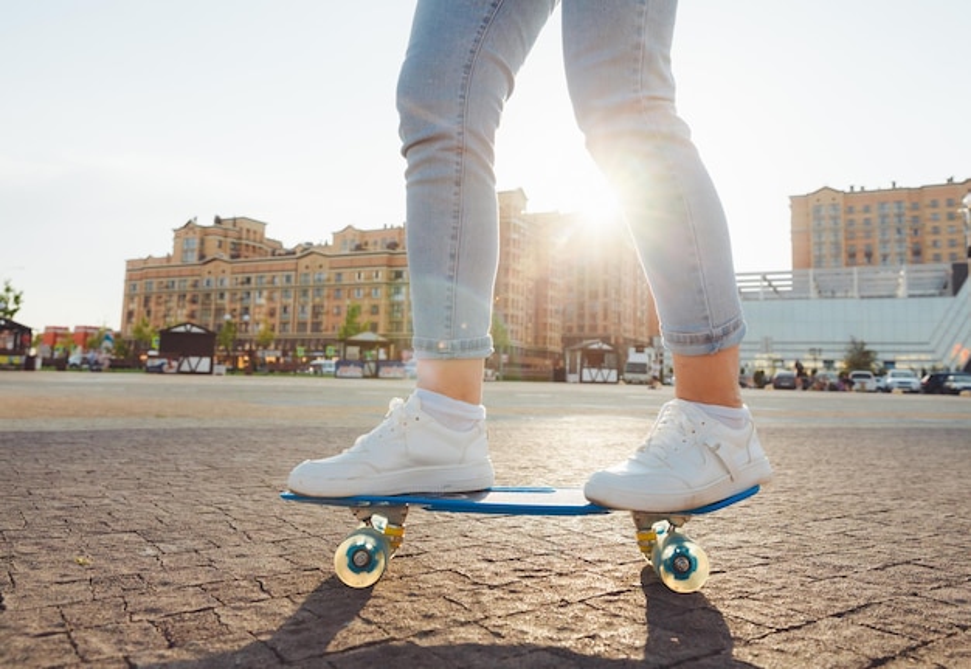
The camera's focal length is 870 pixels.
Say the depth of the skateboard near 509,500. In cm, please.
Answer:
101 centimetres
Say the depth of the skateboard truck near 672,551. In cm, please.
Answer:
95 centimetres
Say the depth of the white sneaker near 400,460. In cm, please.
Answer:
103 centimetres
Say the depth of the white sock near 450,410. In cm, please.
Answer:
108 centimetres
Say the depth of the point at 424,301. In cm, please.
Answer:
116 centimetres
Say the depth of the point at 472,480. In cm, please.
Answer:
107 centimetres
